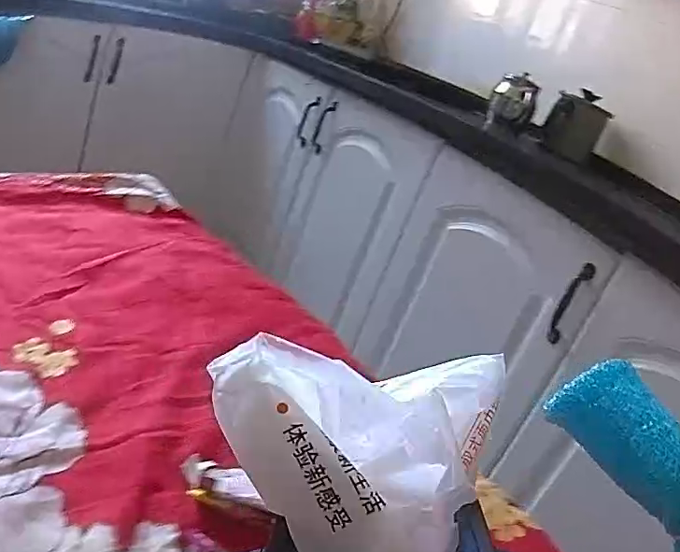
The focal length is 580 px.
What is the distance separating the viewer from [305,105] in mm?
1347

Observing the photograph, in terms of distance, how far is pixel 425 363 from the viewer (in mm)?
992

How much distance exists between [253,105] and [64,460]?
1.423 meters

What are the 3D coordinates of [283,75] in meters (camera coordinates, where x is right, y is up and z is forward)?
(-0.149, 0.529, 1.440)

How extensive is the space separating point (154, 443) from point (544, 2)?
1.614 metres

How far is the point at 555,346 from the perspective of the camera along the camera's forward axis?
30.56 inches

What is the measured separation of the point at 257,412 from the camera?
94 mm

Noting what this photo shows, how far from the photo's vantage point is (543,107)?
1.302m

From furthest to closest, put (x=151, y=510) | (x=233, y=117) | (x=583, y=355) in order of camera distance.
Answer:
(x=233, y=117), (x=583, y=355), (x=151, y=510)

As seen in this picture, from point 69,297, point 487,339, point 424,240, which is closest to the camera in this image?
point 69,297

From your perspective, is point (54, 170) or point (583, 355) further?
point (54, 170)

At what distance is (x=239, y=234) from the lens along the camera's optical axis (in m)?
1.593

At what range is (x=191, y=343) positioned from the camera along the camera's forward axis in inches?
15.37

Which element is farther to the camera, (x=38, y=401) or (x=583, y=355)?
(x=583, y=355)

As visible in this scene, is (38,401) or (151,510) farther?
(38,401)

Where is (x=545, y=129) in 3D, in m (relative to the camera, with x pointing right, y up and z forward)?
(0.468, 0.356, 1.258)

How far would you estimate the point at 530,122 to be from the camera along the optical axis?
126.1cm

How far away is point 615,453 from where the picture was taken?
0.206 meters

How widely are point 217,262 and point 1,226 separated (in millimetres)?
203

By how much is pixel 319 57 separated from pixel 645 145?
0.789 m

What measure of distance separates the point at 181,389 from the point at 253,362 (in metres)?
0.264

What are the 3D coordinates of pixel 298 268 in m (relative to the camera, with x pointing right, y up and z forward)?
(-0.096, 0.019, 1.339)

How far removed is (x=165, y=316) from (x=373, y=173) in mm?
785
